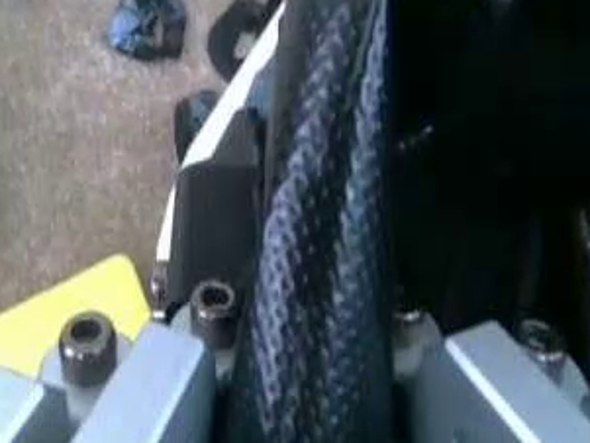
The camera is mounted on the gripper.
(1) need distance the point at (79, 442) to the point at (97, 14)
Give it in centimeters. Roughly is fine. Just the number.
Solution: 47
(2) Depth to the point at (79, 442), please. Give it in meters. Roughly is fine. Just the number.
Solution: 0.07
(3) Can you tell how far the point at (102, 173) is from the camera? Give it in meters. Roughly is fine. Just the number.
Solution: 0.46
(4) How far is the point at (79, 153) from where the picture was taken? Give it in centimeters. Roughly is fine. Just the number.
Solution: 46
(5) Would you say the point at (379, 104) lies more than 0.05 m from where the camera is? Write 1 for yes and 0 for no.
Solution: 1
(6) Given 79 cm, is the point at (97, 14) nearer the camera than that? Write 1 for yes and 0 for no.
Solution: 1
